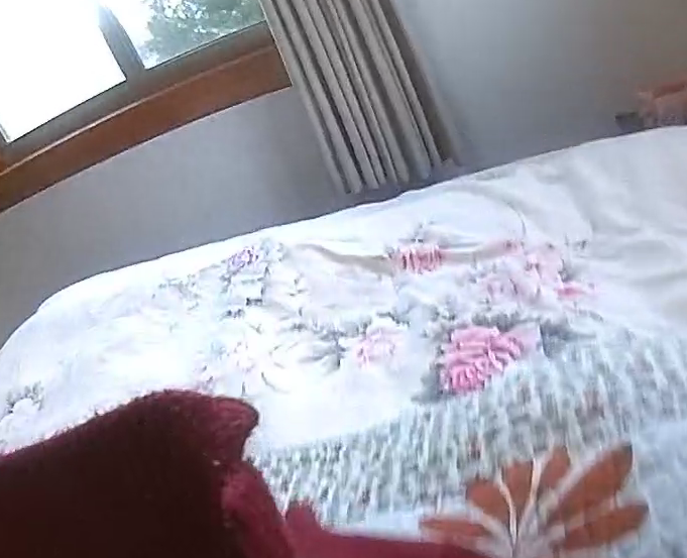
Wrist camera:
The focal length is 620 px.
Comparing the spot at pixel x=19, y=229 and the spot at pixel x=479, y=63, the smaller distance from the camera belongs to the spot at pixel x=479, y=63.
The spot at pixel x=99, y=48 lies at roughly 1.99 meters from the camera.
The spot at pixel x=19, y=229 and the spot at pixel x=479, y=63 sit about 1.79 meters from each other.
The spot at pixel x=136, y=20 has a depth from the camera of 1.92 meters.
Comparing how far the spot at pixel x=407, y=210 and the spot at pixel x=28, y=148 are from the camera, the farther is the spot at pixel x=28, y=148.
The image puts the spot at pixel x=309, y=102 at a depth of 1.85 meters.
